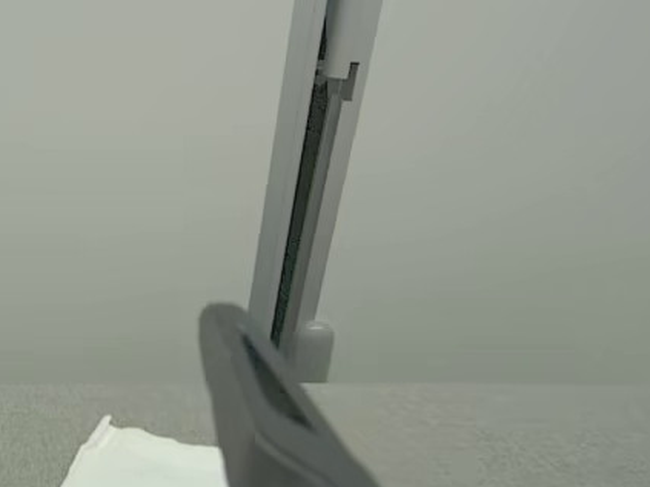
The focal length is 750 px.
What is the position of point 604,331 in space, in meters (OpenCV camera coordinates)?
(0.306, 0.103, 0.972)

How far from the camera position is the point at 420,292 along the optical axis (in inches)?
34.32

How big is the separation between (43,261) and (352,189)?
31.7 centimetres

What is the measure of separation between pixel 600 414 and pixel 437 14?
41.1 cm

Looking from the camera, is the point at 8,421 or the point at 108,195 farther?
the point at 108,195

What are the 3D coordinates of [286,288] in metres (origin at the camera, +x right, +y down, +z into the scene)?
(-0.042, 0.047, 0.839)

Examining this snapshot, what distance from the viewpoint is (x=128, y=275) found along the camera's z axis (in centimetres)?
73.0

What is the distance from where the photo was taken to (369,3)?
2.395 feet

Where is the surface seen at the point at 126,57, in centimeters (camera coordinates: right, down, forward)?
(-17.1, -16.7, 65.4)

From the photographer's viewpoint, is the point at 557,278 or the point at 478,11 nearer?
the point at 478,11

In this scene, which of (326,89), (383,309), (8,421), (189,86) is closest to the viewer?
(8,421)

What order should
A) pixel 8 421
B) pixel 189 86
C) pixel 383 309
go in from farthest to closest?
pixel 383 309 → pixel 189 86 → pixel 8 421

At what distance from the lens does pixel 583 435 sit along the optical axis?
454mm

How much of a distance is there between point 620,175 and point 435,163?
7.92 inches

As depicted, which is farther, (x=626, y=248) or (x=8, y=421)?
(x=626, y=248)

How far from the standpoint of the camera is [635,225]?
0.92 meters

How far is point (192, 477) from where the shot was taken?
0.34 m

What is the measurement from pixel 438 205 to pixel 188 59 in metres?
0.31

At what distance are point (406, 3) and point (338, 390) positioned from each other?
16.06 inches

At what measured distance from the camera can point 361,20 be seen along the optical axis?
733mm

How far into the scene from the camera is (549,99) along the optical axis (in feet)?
2.72

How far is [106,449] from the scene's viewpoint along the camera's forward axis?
34.5cm

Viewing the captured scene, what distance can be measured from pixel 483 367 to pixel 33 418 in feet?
2.18
